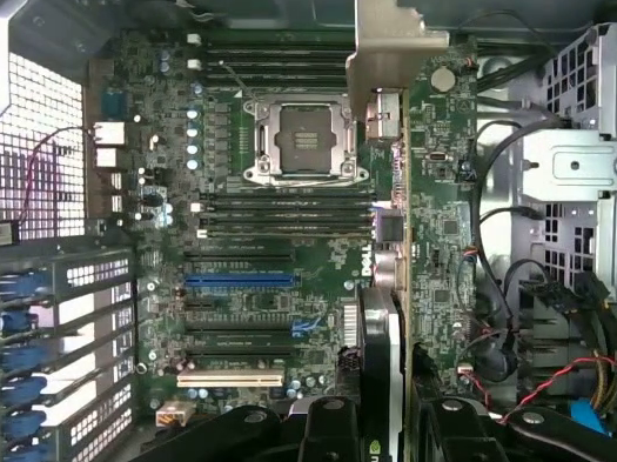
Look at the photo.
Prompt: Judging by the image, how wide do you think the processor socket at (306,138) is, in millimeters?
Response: 82 mm

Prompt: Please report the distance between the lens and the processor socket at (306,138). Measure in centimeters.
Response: 38.4 cm

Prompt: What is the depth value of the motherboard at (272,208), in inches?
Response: 15.1 in

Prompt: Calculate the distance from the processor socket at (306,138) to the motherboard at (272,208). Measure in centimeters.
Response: 6.5 cm

